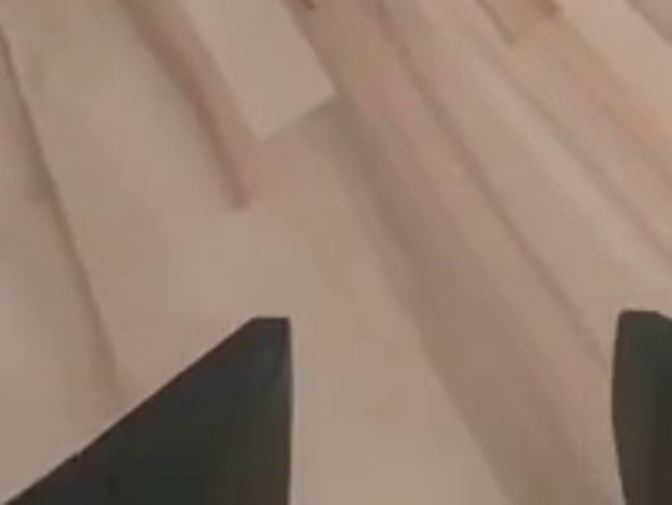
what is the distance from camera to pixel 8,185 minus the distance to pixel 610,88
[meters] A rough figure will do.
about 0.10 metres
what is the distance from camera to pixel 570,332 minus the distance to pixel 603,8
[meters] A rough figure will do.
about -0.06 metres
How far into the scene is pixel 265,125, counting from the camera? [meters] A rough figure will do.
about 0.48 metres
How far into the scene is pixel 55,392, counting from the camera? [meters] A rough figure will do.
about 0.45 metres
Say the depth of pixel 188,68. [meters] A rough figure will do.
about 0.51 metres
